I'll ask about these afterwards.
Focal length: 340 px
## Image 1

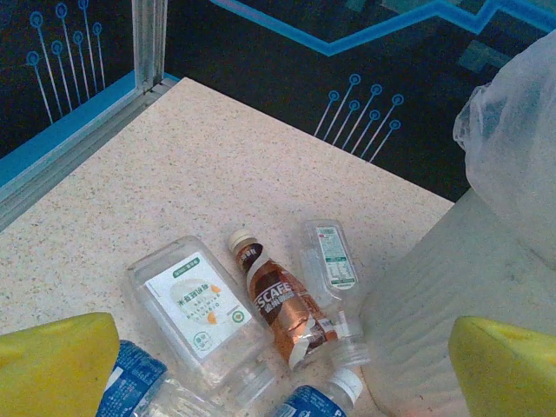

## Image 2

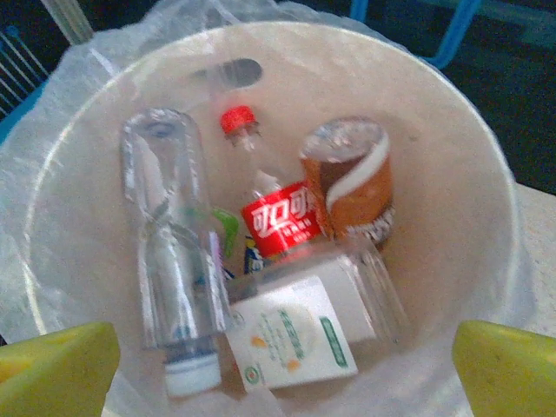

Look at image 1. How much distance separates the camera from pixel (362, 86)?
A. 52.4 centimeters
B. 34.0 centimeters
A
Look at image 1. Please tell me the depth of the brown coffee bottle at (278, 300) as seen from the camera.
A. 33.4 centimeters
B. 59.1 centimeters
A
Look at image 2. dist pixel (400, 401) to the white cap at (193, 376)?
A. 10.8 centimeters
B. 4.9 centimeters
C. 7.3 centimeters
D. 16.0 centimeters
A
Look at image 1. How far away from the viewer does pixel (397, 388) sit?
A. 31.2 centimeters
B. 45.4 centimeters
A
